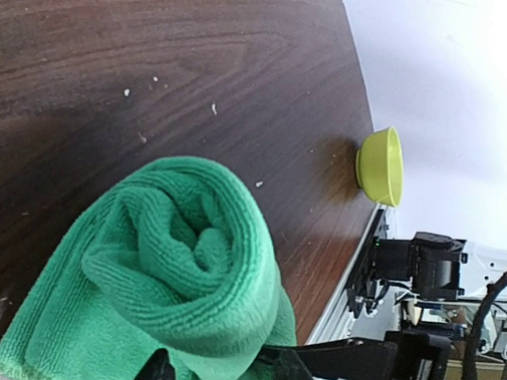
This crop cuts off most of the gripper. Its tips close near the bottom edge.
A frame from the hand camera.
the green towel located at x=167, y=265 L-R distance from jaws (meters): left by 0.019
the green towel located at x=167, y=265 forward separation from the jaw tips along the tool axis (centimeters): 2.6
